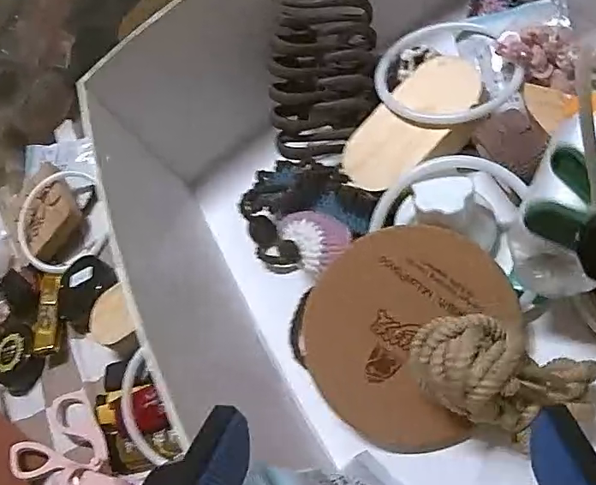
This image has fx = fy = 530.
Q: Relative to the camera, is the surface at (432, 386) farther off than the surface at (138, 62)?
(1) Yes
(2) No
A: 2
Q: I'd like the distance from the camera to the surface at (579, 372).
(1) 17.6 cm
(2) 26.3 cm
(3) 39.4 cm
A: 1
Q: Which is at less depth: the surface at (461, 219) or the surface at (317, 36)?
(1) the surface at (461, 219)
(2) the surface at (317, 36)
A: 1
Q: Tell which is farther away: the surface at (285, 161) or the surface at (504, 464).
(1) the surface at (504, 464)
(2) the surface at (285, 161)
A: 2
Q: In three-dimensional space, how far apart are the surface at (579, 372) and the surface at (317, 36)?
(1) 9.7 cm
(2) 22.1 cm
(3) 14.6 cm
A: 2
